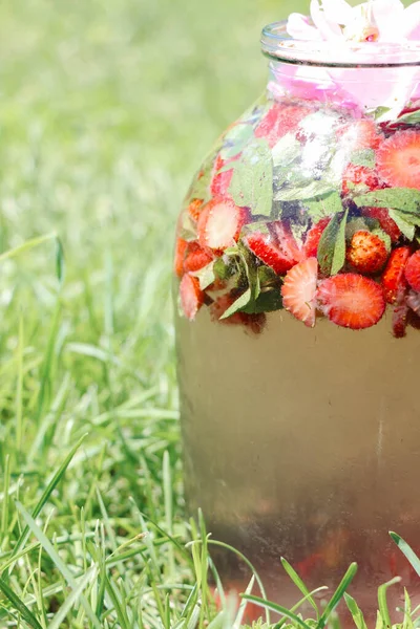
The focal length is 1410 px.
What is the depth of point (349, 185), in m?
0.574
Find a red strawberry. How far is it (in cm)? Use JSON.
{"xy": [301, 290], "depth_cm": 57.6}
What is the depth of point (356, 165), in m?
0.575
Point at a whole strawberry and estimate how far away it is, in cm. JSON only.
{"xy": [366, 252], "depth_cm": 56.5}
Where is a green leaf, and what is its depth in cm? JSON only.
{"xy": [254, 178], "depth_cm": 59.2}
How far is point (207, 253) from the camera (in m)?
0.606
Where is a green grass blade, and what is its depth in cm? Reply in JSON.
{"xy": [47, 494], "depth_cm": 60.0}
